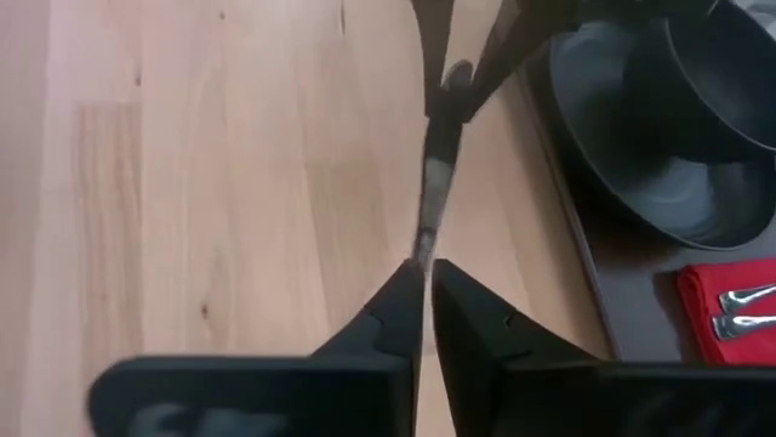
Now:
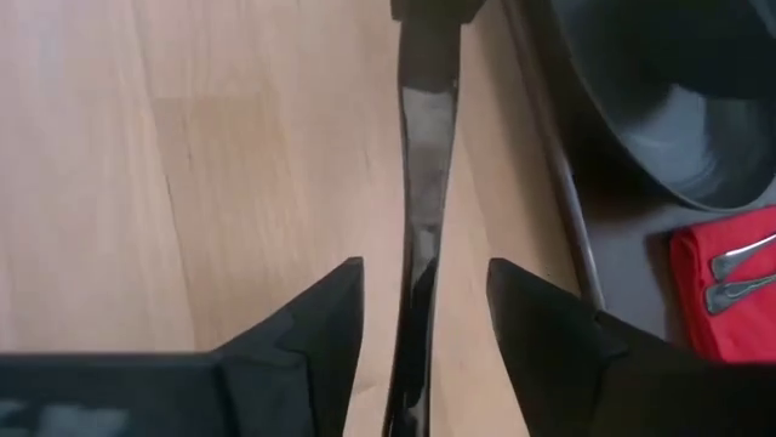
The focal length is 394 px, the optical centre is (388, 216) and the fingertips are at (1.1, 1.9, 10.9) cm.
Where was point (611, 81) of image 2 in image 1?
[613, 153]
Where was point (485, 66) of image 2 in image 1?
[510, 128]
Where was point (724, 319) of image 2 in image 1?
[734, 345]
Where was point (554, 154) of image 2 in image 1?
[566, 204]
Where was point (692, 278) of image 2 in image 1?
[698, 307]
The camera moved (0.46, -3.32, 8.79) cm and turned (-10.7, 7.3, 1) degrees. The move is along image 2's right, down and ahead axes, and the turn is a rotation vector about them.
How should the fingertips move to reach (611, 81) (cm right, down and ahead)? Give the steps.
Match in image 1: (613, 153)
Lens distortion: small
Without the rotation = (613, 153) rotated by (10.7, -7.3, -1) degrees = (558, 77)
Shift in x = 558 - 611 = -53 px
Pixels from centre = 558 - 388 = 170 px
Depth = (focal length × move right - pixels from centre × move ahead) / shift = (394 × 0.46 - 170 × 8.79) / (-53) = (181.24 - 1494.3) / (-53) = -1313.06 / (-53) = 24.8 cm
Right of the camera ≈ 14.3 cm
Down from the camera ≈ -8.5 cm
From the fingertips = (right, down, depth) - fingertips = (14.3, -8.5, 24.8) - (1.1, 1.9, 10.9) = (13.2, -10.4, 13.9) cm
Is that point where the fingertips would close? no
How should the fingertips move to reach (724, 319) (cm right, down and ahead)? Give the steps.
Match in image 1: (734, 345)
Lens distortion: small
Without the rotation = (734, 345) rotated by (10.7, -7.3, -1) degrees = (644, 255)
Shift in x = 644 - 724 = -80 px
Pixels from centre = 644 - 388 = 256 px
Depth = (focal length × move right - pixels from centre × move ahead) / shift = (394 × 0.46 - 256 × 8.79) / (-80) = (181.24 - 2250.24) / (-80) = -2069 / (-80) = 25.9 cm
Right of the camera ≈ 22.4 cm
Down from the camera ≈ 6.9 cm
From the fingertips = (right, down, depth) - fingertips = (22.4, 6.9, 25.9) - (1.1, 1.9, 10.9) = (21.3, 5.0, 15.0) cm
Is that point where the fingertips would close? no
